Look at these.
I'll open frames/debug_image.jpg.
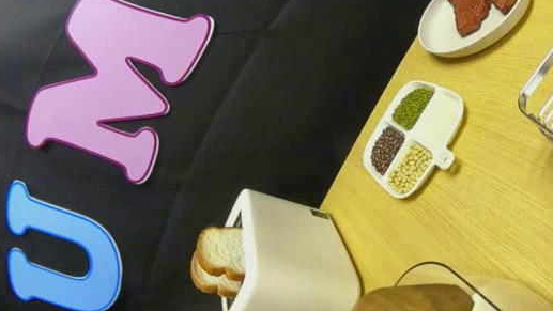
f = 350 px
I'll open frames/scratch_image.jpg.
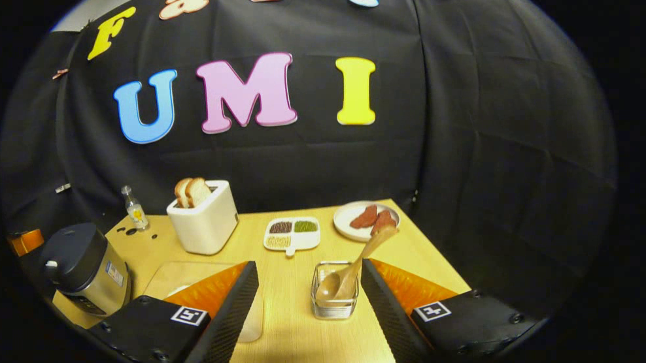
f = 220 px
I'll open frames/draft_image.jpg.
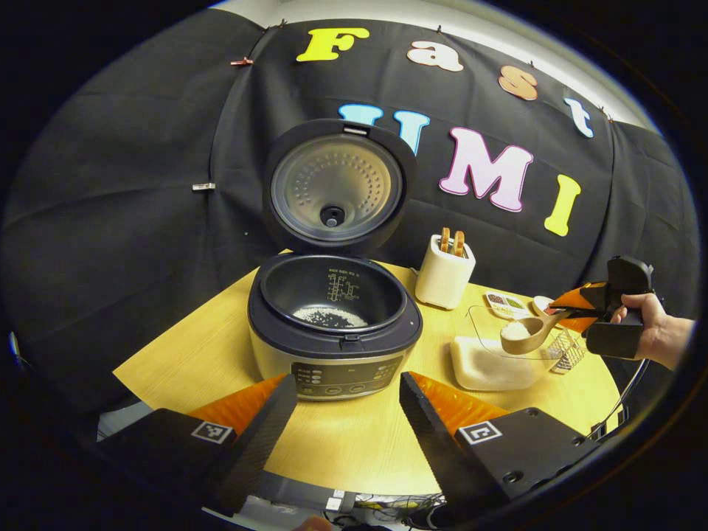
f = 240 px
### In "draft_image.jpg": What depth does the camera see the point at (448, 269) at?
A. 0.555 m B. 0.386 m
A

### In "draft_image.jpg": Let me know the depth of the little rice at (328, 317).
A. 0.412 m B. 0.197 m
A

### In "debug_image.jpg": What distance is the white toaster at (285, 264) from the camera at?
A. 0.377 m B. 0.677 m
A

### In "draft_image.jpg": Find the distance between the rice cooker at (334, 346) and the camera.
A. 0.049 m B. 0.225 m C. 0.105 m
B

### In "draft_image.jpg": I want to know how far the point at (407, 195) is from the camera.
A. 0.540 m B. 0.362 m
B

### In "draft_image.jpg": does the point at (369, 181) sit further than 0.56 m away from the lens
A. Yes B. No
B

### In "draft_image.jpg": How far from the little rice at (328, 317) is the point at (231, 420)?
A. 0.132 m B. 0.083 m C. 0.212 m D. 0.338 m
D

